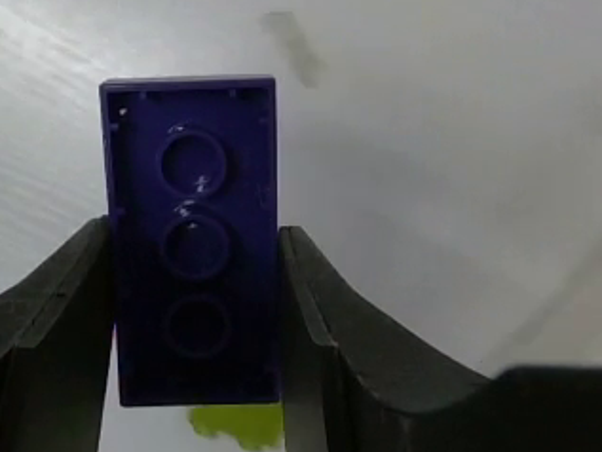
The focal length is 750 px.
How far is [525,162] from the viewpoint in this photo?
272 mm

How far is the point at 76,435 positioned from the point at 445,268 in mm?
188

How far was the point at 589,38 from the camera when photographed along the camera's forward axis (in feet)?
0.876

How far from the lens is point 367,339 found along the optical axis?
0.091 meters

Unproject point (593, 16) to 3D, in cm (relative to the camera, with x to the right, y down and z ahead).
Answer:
(10.3, -7.4, 26.6)

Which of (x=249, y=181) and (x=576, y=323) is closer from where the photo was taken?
(x=249, y=181)

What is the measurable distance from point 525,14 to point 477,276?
0.094 meters

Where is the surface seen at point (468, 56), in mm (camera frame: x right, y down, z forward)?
(58, -60, 264)

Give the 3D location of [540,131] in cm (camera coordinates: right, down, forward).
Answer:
(8.4, -3.4, 27.1)

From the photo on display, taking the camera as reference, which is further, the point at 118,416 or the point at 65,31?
the point at 118,416

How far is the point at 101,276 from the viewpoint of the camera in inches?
4.91

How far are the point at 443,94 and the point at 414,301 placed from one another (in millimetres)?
75

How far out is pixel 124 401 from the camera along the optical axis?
145 millimetres

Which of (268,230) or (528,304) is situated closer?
(268,230)

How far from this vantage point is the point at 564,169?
0.274 metres

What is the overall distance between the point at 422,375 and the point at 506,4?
8.44 inches

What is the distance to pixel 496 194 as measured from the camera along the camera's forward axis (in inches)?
10.75

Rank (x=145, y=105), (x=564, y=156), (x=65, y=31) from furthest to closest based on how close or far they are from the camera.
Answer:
(x=564, y=156) > (x=65, y=31) > (x=145, y=105)

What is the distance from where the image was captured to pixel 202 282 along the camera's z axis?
0.141 m

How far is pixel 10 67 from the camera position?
25.0 cm

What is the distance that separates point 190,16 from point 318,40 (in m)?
0.046

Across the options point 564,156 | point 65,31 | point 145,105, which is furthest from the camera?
point 564,156

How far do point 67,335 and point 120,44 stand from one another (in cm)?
17.5
